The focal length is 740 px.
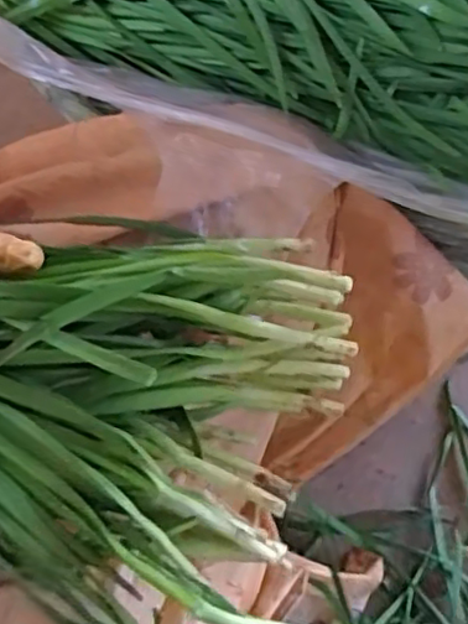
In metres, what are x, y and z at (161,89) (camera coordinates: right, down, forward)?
(-0.049, -0.150, 0.485)

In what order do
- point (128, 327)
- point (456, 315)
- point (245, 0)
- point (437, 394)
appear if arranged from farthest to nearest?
1. point (437, 394)
2. point (456, 315)
3. point (245, 0)
4. point (128, 327)

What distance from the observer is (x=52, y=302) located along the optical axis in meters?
0.338

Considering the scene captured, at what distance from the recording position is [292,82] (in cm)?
46.4

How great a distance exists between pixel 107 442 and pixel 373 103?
0.850ft

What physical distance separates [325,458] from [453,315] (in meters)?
0.168

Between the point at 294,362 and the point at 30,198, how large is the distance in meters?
0.212

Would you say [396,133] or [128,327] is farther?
[396,133]

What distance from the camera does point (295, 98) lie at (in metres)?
0.474

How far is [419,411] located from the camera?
0.797 meters

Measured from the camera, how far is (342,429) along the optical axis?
629 millimetres

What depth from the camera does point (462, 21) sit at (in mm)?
406

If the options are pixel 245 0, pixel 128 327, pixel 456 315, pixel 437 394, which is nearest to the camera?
pixel 128 327

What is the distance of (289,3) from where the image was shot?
0.436 m

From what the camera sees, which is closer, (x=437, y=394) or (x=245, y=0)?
(x=245, y=0)

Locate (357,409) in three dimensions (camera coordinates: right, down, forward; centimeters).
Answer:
(10.2, 7.7, 61.7)

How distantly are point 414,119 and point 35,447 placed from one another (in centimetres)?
28.5

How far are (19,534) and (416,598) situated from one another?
0.506m

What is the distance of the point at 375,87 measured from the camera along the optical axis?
438 millimetres

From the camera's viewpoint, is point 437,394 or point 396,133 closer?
point 396,133

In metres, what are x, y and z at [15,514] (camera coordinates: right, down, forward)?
(-0.089, 0.081, 0.335)

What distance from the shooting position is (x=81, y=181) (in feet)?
1.520

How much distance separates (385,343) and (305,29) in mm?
258
